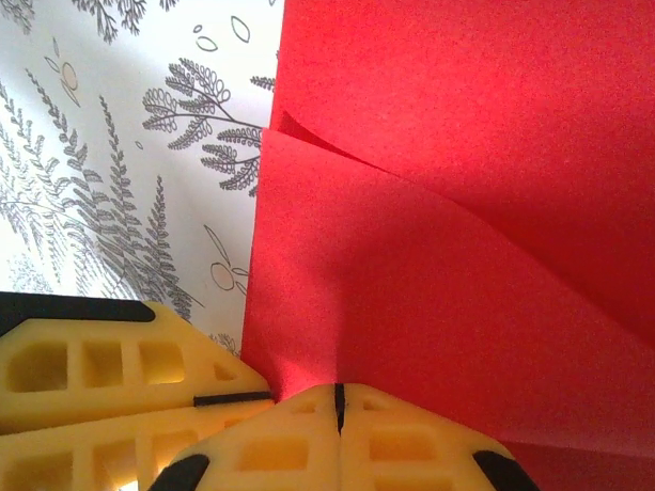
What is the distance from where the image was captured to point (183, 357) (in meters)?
0.099

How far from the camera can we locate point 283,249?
0.088 meters

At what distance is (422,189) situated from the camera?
0.211 feet

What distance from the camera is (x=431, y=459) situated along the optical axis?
0.065m

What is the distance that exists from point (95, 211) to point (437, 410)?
0.124m

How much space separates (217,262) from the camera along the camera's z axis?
106 mm

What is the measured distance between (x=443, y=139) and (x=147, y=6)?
7.2cm

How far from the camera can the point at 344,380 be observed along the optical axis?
0.297ft

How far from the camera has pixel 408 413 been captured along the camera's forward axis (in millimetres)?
75

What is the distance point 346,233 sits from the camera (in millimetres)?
76

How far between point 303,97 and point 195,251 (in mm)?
57

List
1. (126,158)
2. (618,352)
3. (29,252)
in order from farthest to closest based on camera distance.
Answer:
1. (29,252)
2. (126,158)
3. (618,352)

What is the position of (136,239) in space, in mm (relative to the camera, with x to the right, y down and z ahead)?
(-59, -2, 129)

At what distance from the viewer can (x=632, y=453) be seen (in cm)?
5.9

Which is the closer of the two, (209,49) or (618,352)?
(618,352)

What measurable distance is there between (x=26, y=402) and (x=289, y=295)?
0.052 m

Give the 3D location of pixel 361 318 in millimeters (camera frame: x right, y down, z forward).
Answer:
(7, 14, 81)

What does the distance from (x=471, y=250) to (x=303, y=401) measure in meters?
0.044

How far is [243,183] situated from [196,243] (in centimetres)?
2.9

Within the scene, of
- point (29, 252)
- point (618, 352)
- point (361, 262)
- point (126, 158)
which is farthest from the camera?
point (29, 252)

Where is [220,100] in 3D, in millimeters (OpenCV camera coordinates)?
(-22, -30, 86)

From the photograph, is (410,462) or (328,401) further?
(328,401)
